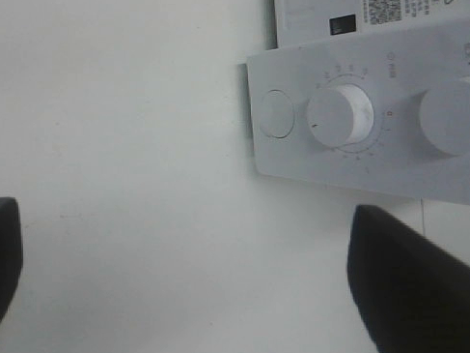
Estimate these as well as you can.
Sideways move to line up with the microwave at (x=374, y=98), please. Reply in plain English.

For the fingers to line up with the microwave, the hand should shift 10.5 centimeters to the right.

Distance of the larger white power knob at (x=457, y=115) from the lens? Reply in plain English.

The depth of the larger white power knob at (x=457, y=115) is 22.9 centimeters.

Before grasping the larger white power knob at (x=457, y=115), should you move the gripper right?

yes

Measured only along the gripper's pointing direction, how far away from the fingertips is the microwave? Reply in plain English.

Only counting the approach direction, the microwave is forward of the fingertip plane by 16.9 centimeters.

